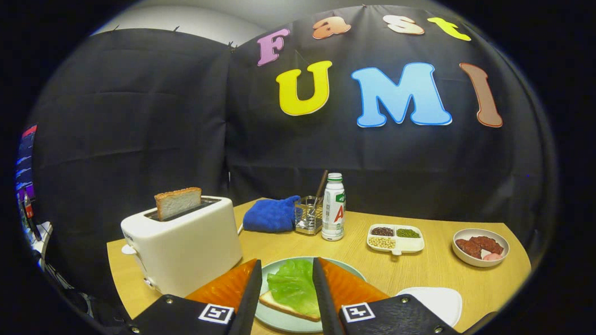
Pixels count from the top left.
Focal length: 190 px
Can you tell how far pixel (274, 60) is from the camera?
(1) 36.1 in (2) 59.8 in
(1)
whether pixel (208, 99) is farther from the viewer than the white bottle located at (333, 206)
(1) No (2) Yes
(2)
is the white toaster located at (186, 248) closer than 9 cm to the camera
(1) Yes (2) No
(2)
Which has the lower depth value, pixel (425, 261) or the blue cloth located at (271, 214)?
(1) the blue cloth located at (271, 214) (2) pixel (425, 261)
(2)
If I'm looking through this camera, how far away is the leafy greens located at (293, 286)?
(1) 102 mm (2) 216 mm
(2)
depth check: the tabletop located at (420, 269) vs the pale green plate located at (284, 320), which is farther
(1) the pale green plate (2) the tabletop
(2)
